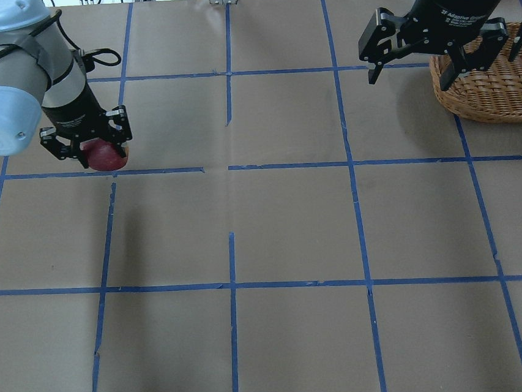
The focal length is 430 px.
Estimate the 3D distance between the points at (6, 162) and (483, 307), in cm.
97.0
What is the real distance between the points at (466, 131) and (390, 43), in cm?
50.0
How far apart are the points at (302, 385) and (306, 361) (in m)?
0.04
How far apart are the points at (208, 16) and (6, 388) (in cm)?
88.8
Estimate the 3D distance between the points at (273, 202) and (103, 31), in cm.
60.6
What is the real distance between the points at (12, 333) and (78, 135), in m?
0.40
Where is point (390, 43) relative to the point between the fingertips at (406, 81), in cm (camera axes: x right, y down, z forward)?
-4.2, -3.3, -5.2
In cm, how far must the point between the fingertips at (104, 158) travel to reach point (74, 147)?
7.7
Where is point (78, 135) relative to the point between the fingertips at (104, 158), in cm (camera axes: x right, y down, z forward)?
-1.6, -3.1, -9.4
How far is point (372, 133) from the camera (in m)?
0.90
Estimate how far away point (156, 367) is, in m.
0.74
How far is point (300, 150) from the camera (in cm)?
89.4
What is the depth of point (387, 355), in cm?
72.3
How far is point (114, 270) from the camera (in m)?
0.81
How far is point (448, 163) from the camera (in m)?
0.86
